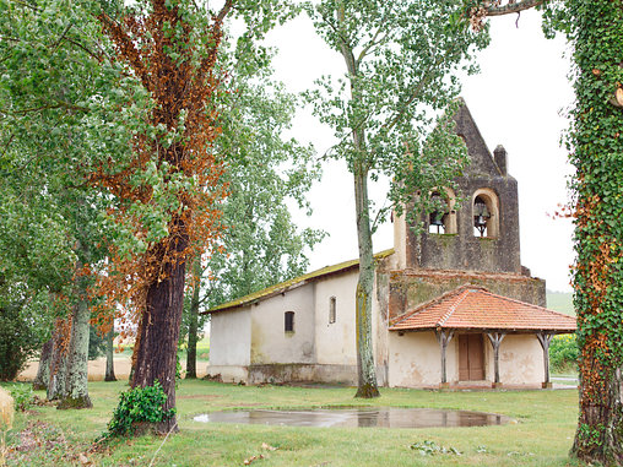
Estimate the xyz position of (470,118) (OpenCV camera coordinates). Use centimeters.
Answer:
(715, -519, 2727)

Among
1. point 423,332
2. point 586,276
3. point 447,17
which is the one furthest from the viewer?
point 423,332

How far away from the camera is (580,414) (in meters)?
7.48

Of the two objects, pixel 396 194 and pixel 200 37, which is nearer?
pixel 200 37

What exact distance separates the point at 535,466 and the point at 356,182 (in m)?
14.8

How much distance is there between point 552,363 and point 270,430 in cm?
3167

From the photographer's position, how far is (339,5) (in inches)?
792

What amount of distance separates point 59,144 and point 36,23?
9.58 ft

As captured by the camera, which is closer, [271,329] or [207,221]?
[207,221]

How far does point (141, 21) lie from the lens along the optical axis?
10.9 meters

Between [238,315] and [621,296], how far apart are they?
26.8 m

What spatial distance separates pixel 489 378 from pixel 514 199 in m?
7.90

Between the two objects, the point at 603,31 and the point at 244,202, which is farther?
the point at 244,202

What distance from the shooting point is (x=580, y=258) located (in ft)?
24.7

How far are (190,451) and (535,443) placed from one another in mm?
5164

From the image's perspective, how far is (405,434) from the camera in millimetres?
10201

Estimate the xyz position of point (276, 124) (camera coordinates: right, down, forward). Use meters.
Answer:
(-1.98, -6.22, 35.06)

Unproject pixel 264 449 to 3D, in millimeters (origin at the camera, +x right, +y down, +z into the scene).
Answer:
(-680, 3127, 8932)

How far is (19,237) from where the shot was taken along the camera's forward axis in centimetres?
1643

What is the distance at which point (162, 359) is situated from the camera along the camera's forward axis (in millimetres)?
10315

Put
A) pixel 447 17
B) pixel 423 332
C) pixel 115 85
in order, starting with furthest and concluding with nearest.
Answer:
pixel 423 332 → pixel 447 17 → pixel 115 85

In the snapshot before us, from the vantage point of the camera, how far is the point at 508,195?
26.9 m

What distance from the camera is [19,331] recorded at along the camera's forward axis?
31455 millimetres
